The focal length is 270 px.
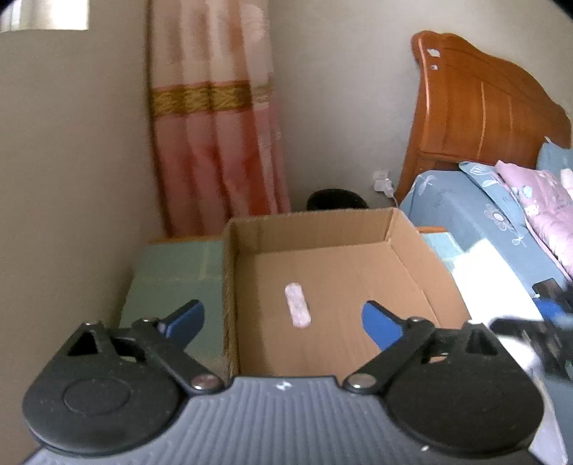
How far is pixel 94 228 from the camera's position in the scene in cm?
28.9

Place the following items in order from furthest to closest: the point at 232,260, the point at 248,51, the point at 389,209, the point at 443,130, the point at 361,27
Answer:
the point at 443,130 → the point at 361,27 → the point at 248,51 → the point at 389,209 → the point at 232,260

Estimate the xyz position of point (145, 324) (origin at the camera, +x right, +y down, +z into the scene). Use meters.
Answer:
(-0.051, 0.031, 0.086)

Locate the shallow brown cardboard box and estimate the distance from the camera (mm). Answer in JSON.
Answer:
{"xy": [408, 261], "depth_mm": 355}

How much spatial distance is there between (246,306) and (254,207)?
17.34 inches

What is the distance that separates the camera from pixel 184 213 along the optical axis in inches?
25.48

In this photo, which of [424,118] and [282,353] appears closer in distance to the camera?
[282,353]

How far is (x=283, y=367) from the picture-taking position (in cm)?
24.7

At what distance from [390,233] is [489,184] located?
804 millimetres

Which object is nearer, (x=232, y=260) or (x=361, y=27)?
(x=232, y=260)

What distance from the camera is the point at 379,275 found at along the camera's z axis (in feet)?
1.168

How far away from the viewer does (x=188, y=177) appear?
60.4 cm

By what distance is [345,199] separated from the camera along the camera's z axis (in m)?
1.164

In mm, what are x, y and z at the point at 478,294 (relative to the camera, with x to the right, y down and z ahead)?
(310, 85, 335)

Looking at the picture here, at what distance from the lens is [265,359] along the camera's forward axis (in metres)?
0.253

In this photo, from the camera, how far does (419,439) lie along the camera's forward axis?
0.038 metres

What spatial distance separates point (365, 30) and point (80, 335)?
1.162 m

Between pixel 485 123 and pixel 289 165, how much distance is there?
0.955 meters
